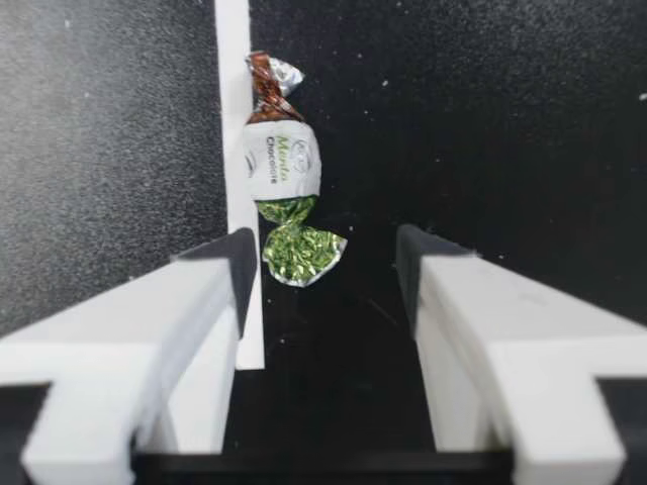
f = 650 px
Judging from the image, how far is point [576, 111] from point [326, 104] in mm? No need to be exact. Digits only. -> 70
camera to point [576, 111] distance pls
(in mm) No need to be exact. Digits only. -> 179
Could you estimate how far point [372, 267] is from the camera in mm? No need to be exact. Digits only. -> 185
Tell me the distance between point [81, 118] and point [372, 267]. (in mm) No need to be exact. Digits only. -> 91
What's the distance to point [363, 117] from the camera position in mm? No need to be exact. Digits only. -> 179
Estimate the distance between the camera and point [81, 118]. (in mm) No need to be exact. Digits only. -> 178
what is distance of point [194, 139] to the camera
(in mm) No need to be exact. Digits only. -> 179
